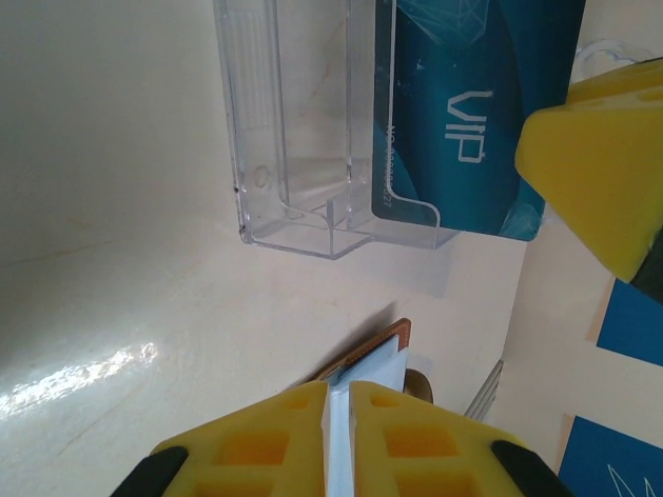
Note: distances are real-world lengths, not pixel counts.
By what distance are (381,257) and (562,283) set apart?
0.549m

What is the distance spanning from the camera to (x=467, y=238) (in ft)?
1.138

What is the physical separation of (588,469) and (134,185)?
0.833 meters

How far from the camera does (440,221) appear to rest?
0.131 metres

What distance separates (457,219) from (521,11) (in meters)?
0.058

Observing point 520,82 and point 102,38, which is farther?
point 520,82

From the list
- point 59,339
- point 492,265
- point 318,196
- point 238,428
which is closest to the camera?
point 238,428

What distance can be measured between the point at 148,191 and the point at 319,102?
0.072 metres

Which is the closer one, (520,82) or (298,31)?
(520,82)

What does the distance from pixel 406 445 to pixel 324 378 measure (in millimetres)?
124

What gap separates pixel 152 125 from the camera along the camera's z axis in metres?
0.098

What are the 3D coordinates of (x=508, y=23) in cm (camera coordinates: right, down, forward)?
(4.5, -5.8, 10.5)

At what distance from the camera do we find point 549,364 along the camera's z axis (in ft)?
2.233

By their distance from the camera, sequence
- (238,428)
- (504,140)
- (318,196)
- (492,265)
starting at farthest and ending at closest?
(492,265) > (318,196) > (504,140) > (238,428)

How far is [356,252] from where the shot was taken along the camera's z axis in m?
0.195

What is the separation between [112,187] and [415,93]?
0.083 meters

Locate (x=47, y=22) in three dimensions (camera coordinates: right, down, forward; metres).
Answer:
(-0.053, -0.042, 0.076)

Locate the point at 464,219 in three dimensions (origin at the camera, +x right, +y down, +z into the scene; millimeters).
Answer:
(41, -9, 129)

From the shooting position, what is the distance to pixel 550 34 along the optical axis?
0.103 meters

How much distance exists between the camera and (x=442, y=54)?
11.2cm

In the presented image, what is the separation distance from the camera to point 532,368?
0.696 m

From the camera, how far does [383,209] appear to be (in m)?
0.135

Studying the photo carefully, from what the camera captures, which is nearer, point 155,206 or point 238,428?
point 238,428
